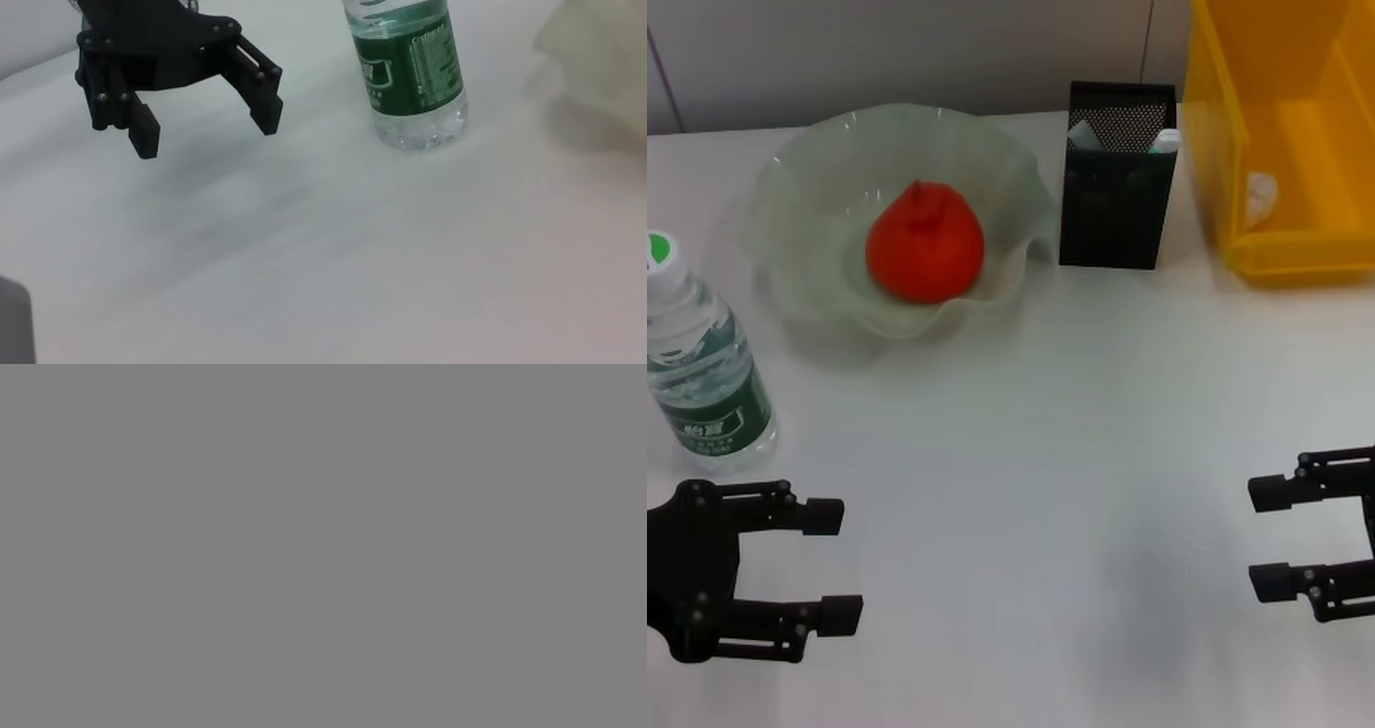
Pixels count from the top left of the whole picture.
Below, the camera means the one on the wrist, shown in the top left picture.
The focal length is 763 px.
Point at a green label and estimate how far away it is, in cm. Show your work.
Pixel: (413, 69)
Edge pixels: (366, 82), (456, 57)
Apparent size = sqrt((456 - 366)^2 + (82 - 57)^2) = 93 px
Actual size ≈ 5.6 cm
Depth = focal length * actual size / apparent size = 763 * 5.6 / 93 = 45.9 cm
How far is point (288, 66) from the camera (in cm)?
66.2
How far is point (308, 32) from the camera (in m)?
0.719
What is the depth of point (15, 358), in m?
0.998
